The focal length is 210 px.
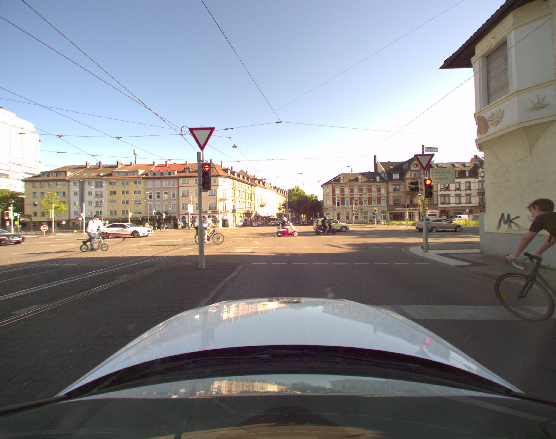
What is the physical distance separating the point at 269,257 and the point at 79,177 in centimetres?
7693

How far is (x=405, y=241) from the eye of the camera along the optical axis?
1326cm

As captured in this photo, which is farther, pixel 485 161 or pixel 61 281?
pixel 485 161

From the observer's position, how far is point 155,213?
57.9 meters

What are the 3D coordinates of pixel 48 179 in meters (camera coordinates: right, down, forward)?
(-66.07, -10.95, 58.78)

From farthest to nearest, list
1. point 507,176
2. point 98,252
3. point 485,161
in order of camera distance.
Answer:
point 98,252 > point 485,161 > point 507,176

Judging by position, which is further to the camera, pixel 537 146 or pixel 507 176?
pixel 507 176

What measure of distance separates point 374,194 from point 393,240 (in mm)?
48064

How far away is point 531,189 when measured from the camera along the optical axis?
6.15 meters

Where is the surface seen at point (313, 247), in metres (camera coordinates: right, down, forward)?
(1.64, 1.50, 10.67)

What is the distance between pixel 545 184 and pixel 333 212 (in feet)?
171

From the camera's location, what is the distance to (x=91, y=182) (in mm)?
58631

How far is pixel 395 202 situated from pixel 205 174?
61.7 metres

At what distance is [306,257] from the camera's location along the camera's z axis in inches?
315

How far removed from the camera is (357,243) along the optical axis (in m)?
12.3

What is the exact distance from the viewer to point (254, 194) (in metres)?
75.8

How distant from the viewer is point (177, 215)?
5822 centimetres

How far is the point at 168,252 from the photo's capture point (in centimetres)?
973

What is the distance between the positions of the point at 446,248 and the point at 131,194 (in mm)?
70212

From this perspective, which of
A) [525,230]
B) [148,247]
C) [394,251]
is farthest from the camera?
[148,247]

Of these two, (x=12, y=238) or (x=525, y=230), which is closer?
(x=525, y=230)

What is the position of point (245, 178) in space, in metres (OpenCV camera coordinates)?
(-12.80, -13.84, 72.91)

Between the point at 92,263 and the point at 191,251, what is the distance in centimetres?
348
